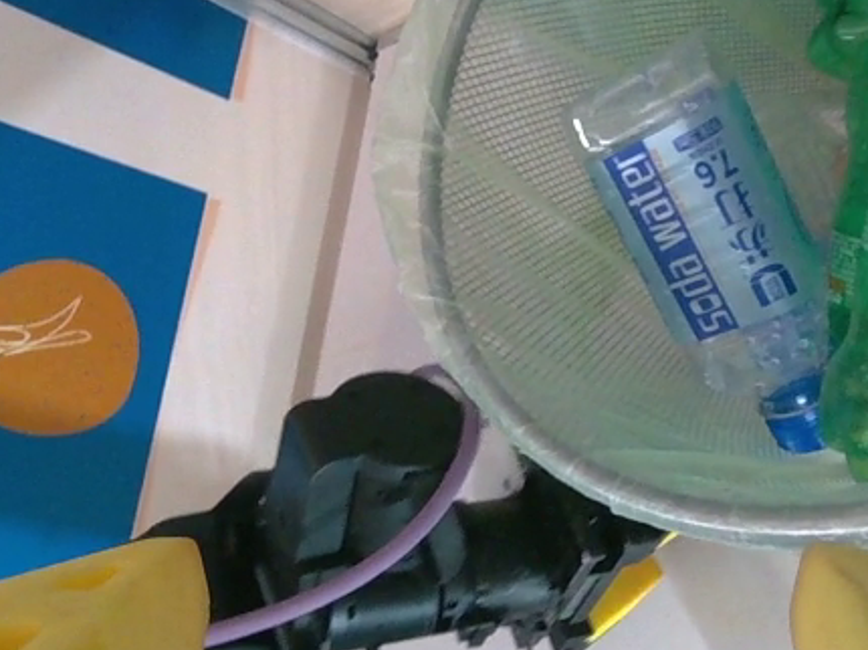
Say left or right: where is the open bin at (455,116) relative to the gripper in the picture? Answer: left
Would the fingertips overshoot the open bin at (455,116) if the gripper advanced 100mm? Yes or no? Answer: no
